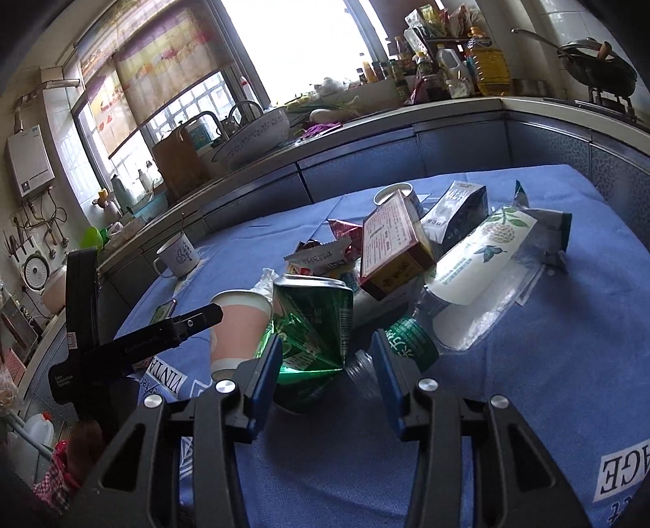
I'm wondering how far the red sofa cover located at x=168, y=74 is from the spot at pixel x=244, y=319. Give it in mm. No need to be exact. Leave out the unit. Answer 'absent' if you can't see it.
absent
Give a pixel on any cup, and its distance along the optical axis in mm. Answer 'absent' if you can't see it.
x=239, y=325, 221 millimeters
